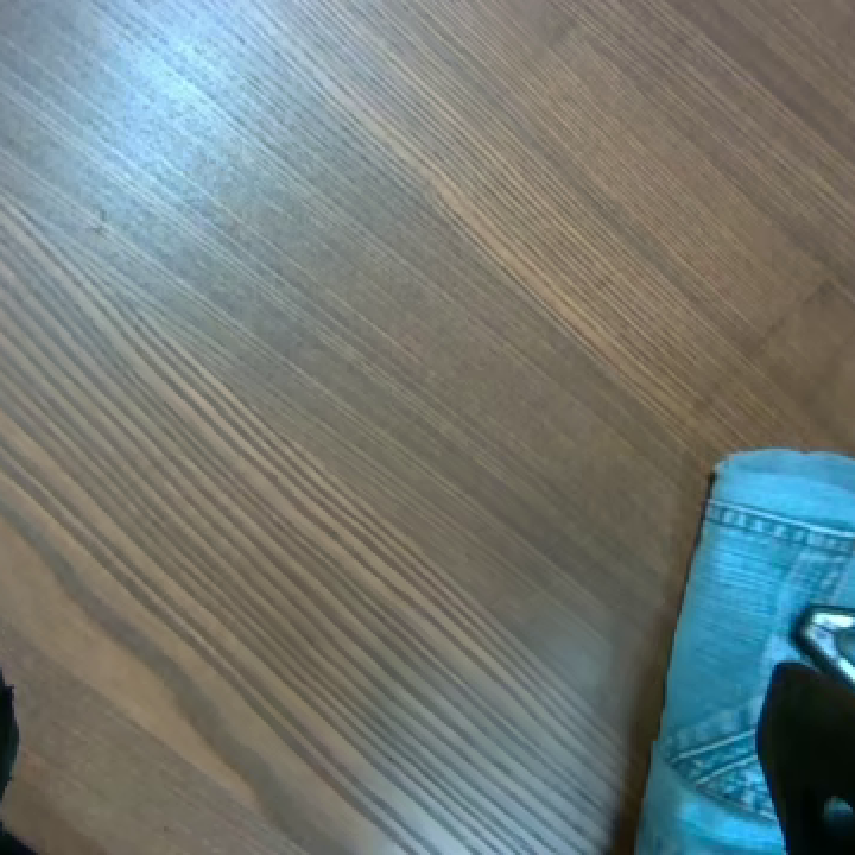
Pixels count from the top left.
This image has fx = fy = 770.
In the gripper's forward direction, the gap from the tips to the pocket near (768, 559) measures 20.1 centimeters.
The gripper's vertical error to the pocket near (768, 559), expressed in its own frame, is 12.3 centimeters down.
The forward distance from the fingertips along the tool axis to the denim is 20.3 centimeters.
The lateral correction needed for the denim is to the right.
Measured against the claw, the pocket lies right.
